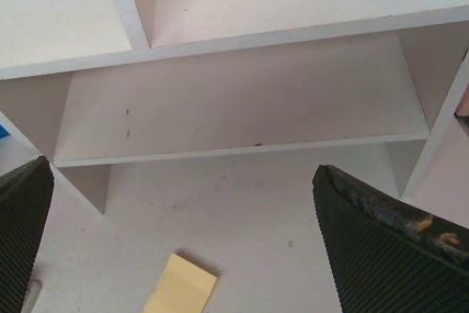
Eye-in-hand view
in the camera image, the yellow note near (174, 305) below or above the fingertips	below
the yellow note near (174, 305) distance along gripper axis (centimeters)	5
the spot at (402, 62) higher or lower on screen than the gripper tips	higher
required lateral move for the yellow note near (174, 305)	left
